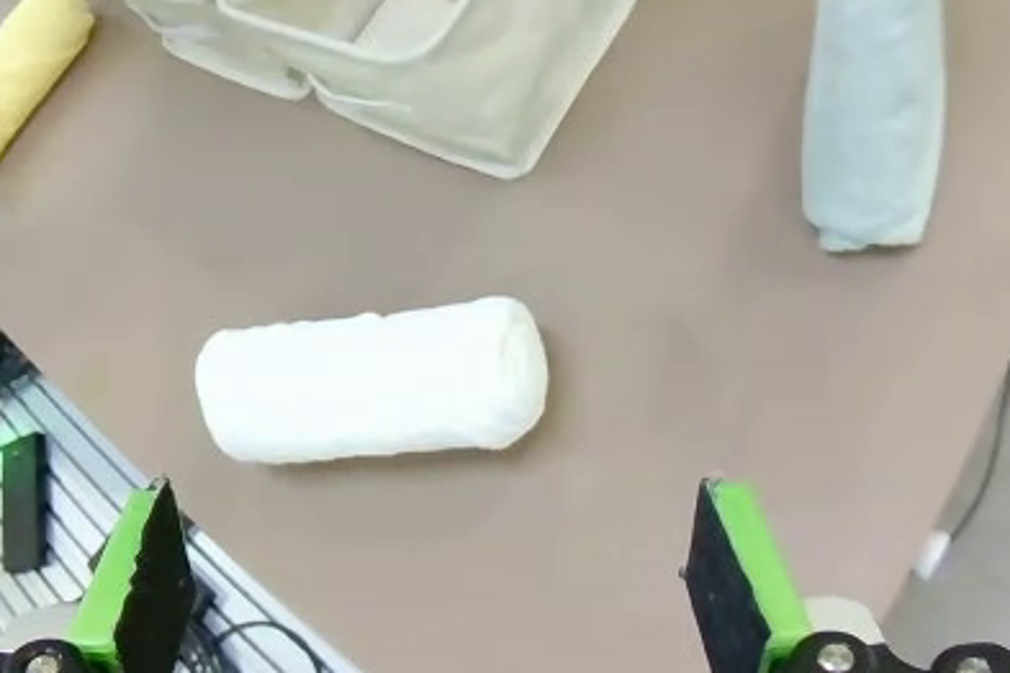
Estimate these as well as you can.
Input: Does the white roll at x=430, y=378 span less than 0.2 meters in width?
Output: yep
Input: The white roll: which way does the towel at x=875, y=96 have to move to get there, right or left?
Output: left
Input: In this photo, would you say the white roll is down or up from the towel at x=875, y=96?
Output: down
